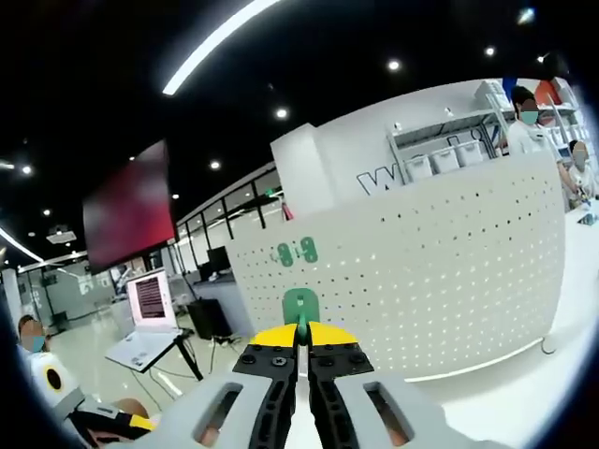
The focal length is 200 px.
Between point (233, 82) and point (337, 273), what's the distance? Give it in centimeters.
266.5 cm
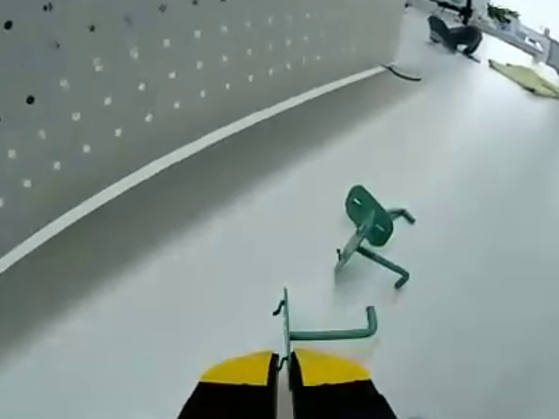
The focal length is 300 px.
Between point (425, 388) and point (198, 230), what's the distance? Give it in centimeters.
16.7 cm
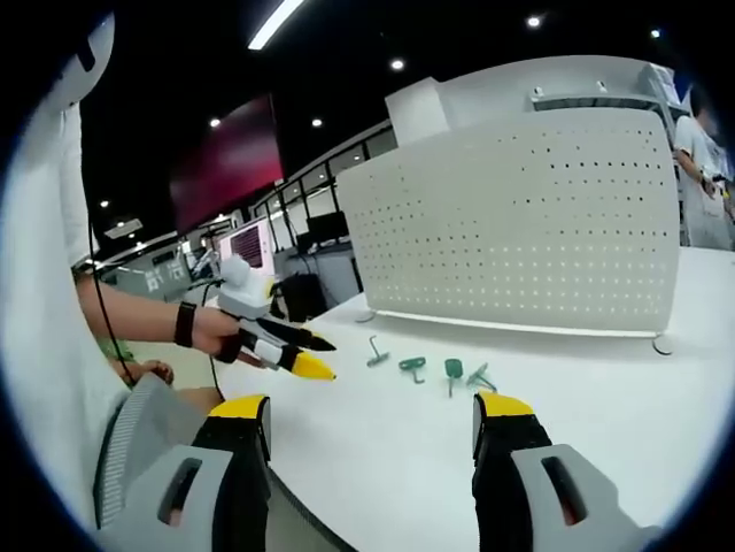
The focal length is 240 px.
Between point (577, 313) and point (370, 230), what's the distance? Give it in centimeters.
46.7 cm
